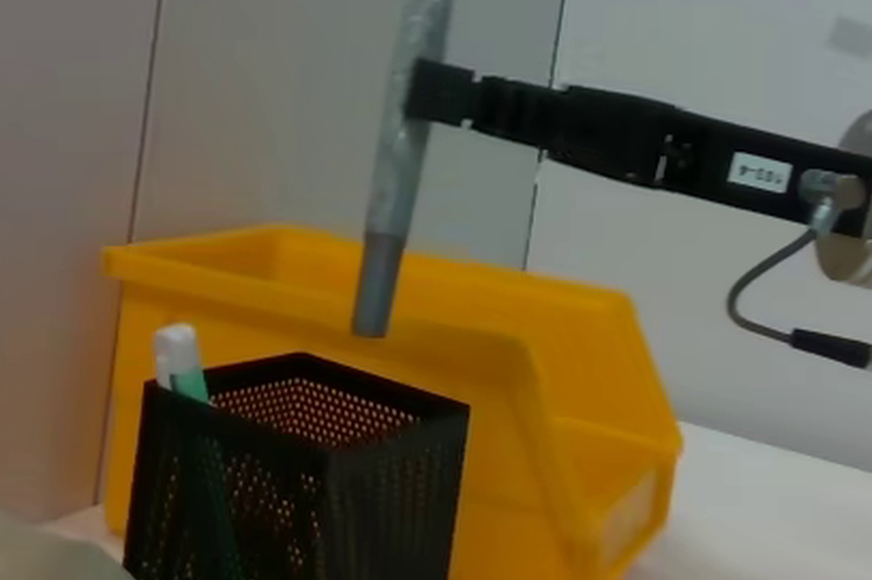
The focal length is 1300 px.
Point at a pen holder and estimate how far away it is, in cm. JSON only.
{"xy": [301, 508], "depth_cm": 35.2}
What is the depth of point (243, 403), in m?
0.424
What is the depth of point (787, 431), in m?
0.851
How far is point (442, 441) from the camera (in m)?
0.392
